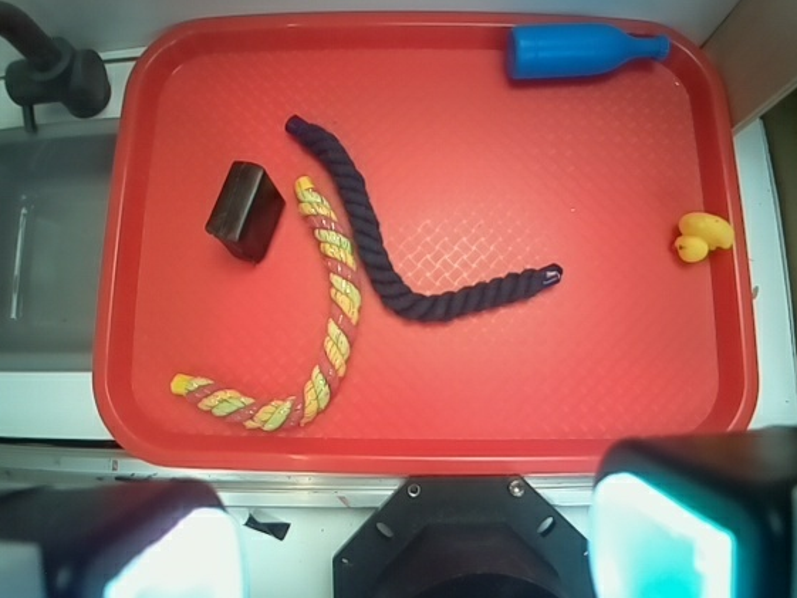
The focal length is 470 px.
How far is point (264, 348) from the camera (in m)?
0.294
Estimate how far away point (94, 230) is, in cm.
30.6
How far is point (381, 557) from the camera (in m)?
0.258
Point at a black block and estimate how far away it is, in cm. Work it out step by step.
Location: (246, 210)
Edge pixels: (230, 252), (264, 170)
Size in the image = √((264 − 230)² + (252 − 170)²) = 89 px
Real size ≈ 5.1 cm
Distance = focal length × real size / size in the image = 470 × 5.1 / 89 = 26.9 cm
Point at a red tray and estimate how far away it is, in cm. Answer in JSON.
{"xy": [416, 441], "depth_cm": 28.7}
